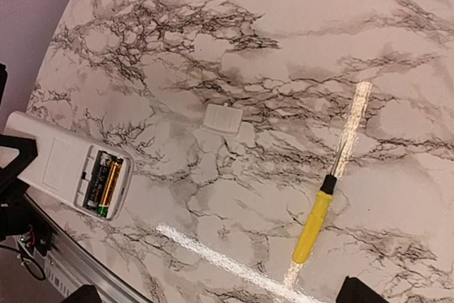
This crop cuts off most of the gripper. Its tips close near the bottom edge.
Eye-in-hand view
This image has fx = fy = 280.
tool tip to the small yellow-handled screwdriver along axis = 165 mm
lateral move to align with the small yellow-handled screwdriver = right 110 mm
